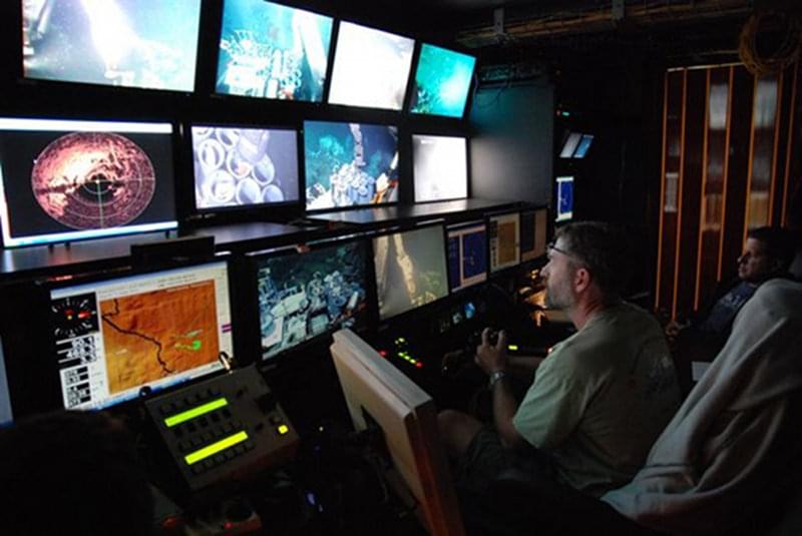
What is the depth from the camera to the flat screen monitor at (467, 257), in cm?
306.1
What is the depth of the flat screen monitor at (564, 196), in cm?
432.4
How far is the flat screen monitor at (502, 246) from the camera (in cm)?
340.4
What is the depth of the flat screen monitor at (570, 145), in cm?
416.0
